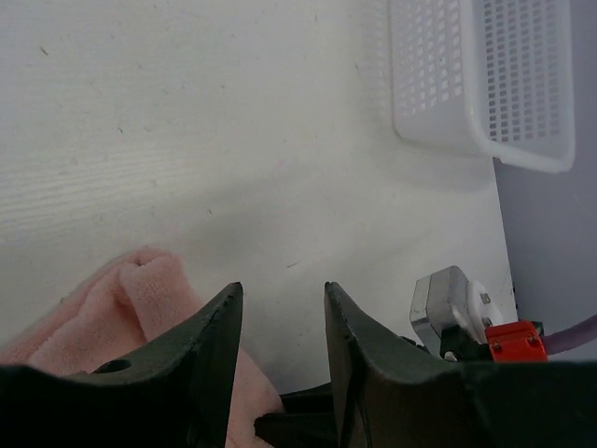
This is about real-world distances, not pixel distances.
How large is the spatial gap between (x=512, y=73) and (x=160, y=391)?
1.895 ft

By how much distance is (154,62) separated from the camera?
9.25 inches

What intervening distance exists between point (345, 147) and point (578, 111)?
38.3 centimetres

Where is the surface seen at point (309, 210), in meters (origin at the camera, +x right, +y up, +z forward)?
(0.004, 0.014, 0.313)

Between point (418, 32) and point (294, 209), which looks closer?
point (294, 209)

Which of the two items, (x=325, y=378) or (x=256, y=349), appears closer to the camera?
(x=256, y=349)

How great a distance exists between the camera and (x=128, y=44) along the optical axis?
22.5cm

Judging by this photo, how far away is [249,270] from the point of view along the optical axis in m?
0.275

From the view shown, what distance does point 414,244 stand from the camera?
1.337 ft

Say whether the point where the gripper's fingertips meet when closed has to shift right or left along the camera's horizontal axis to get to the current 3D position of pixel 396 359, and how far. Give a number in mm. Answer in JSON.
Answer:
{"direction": "right", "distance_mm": 27}

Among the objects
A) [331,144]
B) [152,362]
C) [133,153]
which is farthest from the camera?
[331,144]

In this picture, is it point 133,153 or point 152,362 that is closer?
point 152,362

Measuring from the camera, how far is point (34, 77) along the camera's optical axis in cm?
19.5

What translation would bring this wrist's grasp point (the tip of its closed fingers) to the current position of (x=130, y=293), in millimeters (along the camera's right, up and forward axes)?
(-90, -13, 56)

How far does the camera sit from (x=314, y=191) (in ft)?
1.041

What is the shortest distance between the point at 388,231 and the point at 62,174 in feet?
0.941

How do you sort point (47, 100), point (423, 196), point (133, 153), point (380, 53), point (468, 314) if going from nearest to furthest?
point (468, 314), point (47, 100), point (133, 153), point (380, 53), point (423, 196)

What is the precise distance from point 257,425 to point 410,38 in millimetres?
361

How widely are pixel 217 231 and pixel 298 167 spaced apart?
0.297 feet

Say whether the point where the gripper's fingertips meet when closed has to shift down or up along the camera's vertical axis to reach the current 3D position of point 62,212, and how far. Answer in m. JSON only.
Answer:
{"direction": "up", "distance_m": 0.033}

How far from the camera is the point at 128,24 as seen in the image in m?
0.225

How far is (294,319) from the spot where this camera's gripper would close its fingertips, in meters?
0.159

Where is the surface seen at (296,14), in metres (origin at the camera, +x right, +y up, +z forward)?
(-0.007, 0.183, 0.310)

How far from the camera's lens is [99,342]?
0.202 m

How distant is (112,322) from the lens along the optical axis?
206 millimetres

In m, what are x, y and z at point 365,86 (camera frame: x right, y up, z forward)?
(0.061, 0.141, 0.363)

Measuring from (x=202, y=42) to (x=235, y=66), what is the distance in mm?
28
